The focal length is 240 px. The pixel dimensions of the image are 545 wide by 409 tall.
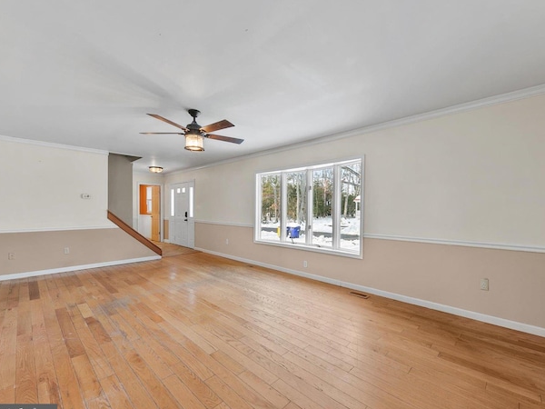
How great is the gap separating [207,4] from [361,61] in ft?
4.27

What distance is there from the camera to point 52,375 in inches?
72.6

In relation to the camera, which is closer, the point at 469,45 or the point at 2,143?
the point at 469,45

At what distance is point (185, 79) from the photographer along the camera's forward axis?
2.37m

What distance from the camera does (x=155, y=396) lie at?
1.64 meters

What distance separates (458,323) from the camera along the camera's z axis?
268cm

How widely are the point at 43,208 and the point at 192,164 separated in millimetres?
3350

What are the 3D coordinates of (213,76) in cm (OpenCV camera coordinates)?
(-57, -123, 231)

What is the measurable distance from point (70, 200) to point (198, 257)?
2950 mm

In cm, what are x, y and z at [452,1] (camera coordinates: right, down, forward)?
(112, -126, 146)

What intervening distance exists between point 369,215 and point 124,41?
3.53 meters

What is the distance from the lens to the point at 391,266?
11.2ft

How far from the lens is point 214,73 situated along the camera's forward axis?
2.25 metres

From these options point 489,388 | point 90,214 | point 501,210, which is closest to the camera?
point 489,388

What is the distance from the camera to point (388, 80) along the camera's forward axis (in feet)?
7.71

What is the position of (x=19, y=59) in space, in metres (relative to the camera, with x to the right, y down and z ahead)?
(-2.15, -1.23, 2.08)

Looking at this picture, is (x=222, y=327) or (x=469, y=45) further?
(x=222, y=327)

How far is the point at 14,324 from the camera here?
2637 millimetres

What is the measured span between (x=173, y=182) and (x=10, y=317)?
574 cm

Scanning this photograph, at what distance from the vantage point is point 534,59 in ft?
6.59

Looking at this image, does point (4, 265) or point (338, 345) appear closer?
point (338, 345)

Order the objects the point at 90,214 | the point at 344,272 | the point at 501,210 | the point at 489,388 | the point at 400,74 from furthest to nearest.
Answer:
the point at 90,214 > the point at 344,272 > the point at 501,210 > the point at 400,74 > the point at 489,388

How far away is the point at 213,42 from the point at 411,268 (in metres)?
3.51
